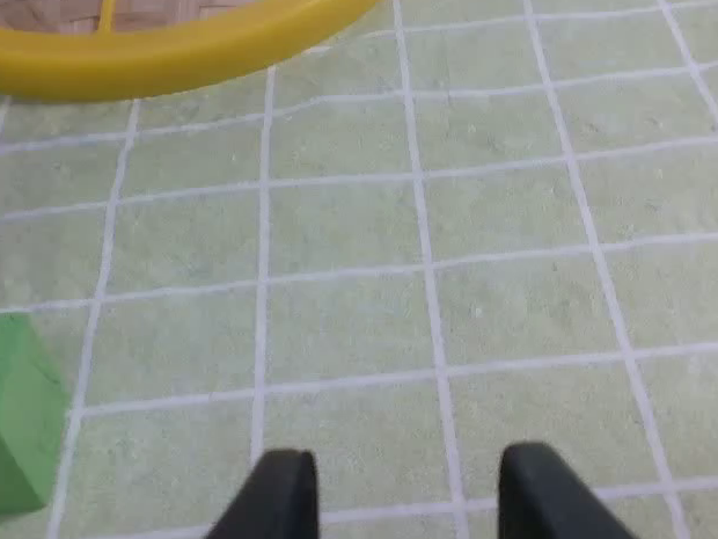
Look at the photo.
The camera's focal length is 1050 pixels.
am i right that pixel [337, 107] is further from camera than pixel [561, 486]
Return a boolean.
true
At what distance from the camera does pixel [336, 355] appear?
285 mm
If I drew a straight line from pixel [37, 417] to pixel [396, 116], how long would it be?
162 mm
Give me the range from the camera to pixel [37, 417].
260 mm
